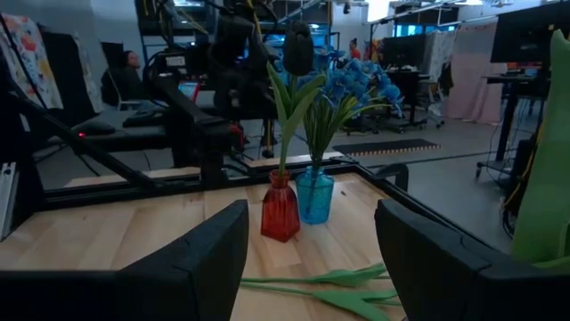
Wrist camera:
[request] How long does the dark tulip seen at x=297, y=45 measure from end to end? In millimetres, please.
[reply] 56
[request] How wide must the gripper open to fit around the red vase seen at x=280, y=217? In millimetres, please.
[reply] 56
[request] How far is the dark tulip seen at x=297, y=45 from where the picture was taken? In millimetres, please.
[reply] 312
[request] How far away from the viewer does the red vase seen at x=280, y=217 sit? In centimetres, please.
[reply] 46.8
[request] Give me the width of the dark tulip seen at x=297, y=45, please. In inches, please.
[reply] 1.3
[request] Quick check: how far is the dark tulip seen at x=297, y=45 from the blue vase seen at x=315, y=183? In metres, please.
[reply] 0.258
